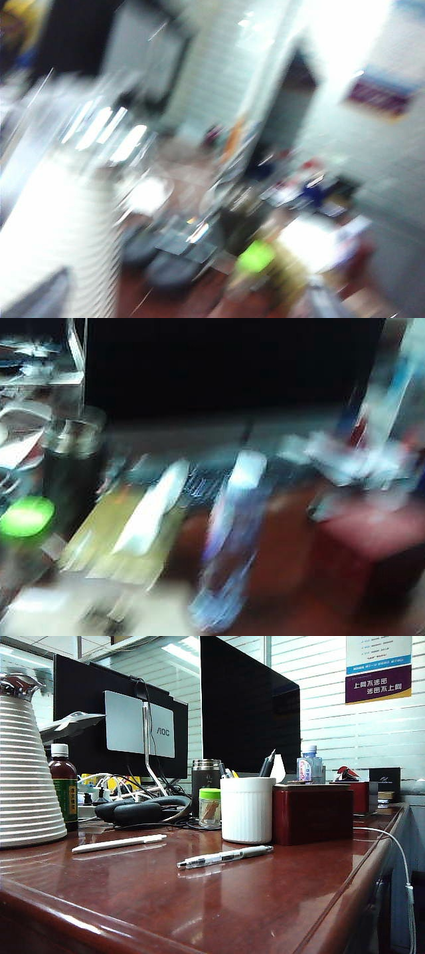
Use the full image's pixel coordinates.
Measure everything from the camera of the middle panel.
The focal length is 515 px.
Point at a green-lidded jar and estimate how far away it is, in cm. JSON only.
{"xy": [24, 518], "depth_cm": 59.1}
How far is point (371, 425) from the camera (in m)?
1.345
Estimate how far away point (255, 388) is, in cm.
89.6
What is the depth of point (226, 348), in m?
0.822
